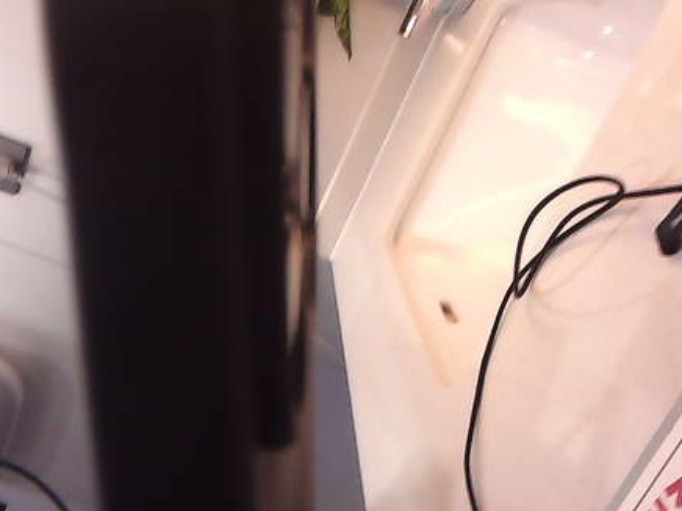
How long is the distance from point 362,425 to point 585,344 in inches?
13.93

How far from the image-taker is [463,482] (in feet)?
1.438

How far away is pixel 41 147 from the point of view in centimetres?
110.2

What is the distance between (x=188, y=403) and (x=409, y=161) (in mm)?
901

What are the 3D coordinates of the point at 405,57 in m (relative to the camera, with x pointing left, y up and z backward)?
(-0.101, 0.309, -1.119)

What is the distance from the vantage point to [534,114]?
644 mm

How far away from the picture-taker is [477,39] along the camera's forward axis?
0.854m

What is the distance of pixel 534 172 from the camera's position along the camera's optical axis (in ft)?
1.960

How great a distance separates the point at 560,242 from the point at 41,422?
3.592 ft

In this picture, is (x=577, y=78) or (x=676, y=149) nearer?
(x=676, y=149)

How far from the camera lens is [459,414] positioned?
48.7 centimetres

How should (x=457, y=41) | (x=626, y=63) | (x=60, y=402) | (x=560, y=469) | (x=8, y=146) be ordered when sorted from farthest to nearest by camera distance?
1. (x=60, y=402)
2. (x=8, y=146)
3. (x=457, y=41)
4. (x=626, y=63)
5. (x=560, y=469)

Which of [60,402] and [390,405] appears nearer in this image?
[390,405]

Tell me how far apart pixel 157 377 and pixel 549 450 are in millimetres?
337

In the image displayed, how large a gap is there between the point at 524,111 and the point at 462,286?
17.5 centimetres

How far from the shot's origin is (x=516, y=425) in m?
0.404

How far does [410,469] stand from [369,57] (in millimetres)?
751

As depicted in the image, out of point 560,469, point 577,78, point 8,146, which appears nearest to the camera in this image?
point 560,469

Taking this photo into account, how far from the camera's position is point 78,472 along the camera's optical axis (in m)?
1.296

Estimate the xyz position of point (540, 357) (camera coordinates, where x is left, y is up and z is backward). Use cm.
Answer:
(-11.5, -5.9, -41.0)

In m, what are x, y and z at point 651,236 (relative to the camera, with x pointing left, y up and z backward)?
(-0.153, 0.009, -0.353)

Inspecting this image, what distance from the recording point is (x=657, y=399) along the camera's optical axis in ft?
0.989

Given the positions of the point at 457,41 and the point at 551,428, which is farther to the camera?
the point at 457,41
